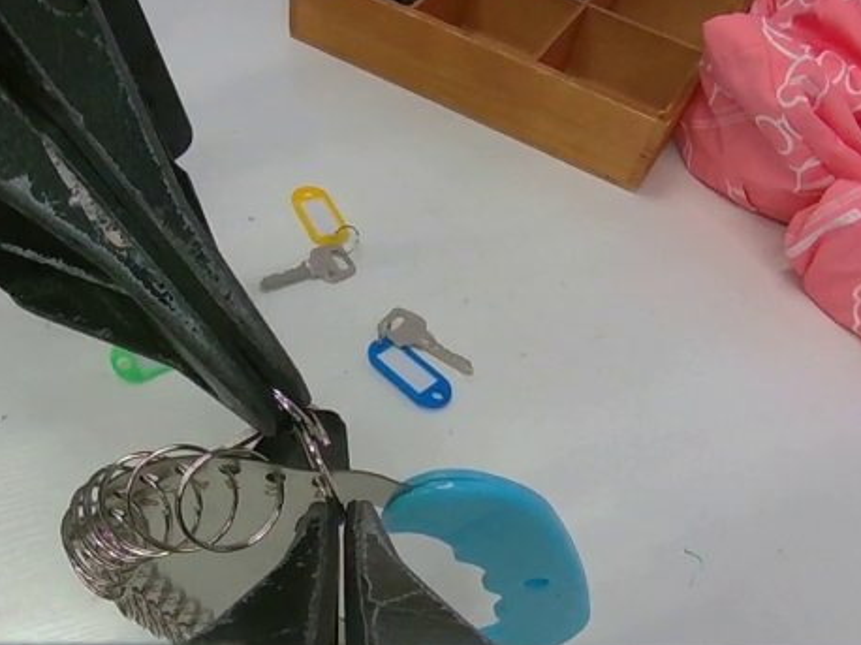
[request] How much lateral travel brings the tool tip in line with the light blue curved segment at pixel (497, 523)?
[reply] Right by 35mm.
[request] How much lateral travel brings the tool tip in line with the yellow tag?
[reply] Left by 22mm.
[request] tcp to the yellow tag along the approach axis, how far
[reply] Roughly 286mm.
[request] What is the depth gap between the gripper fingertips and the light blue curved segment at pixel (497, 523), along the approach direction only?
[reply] Roughly 7mm.
